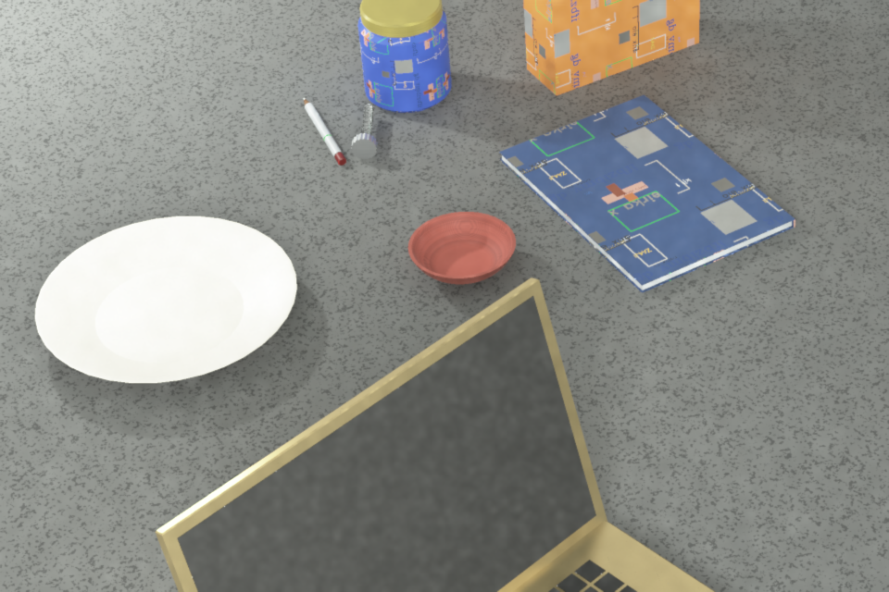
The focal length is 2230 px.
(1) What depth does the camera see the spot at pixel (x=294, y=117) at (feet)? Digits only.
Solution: 7.0
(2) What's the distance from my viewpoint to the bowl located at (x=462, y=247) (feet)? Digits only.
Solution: 6.4
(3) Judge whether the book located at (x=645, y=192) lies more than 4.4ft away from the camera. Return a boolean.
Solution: true
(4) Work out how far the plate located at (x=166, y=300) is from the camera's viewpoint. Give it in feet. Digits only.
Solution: 6.3
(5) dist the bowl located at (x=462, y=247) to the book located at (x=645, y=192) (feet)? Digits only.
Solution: 0.6
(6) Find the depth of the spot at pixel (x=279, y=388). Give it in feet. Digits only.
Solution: 6.0
